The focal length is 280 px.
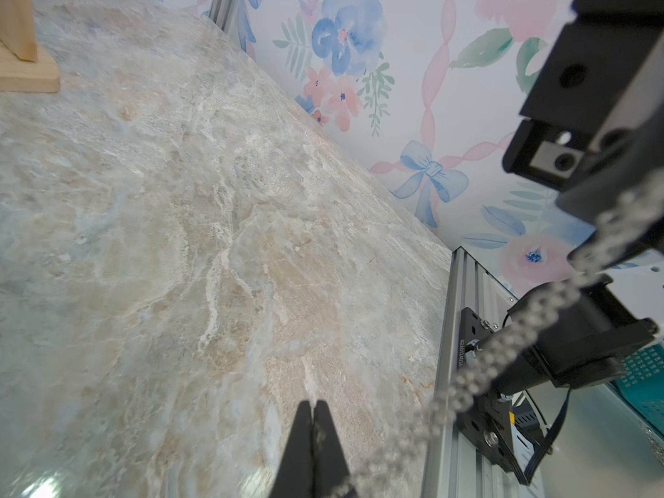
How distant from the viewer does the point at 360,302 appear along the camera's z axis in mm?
313

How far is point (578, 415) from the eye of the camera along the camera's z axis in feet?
1.460

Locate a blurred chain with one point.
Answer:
(525,328)

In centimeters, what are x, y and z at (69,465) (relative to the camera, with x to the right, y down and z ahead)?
(-12.2, 9.5, 12.0)

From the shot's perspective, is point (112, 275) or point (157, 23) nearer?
point (112, 275)

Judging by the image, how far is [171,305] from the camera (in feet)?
0.623

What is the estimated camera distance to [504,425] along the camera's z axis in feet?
0.999

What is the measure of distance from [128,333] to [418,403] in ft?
0.832

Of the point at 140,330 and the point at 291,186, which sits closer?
the point at 140,330

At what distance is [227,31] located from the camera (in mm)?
647

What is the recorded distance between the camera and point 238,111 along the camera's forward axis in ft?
1.368

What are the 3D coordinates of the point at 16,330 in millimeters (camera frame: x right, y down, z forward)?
(-167, 41, 135)

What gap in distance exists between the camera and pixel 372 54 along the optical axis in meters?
0.549

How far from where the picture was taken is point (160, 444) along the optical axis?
0.470 ft

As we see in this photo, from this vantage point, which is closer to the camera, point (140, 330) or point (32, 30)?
point (140, 330)

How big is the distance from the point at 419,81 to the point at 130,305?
568mm

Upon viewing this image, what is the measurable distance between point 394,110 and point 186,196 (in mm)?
459

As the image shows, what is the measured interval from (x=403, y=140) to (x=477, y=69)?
15.7cm
